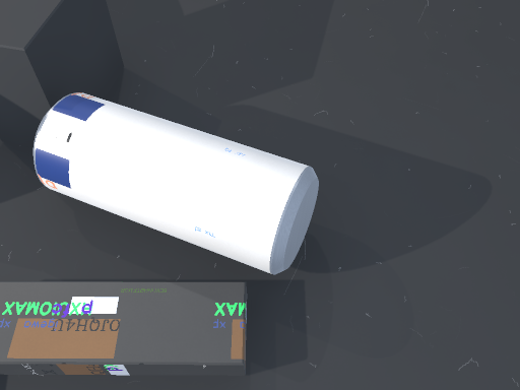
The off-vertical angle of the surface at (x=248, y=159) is 76 degrees.
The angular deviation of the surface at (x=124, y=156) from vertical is 62 degrees.
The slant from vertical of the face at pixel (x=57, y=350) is 90 degrees.
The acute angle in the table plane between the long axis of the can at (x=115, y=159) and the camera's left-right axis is 24 degrees.
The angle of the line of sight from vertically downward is 36 degrees.
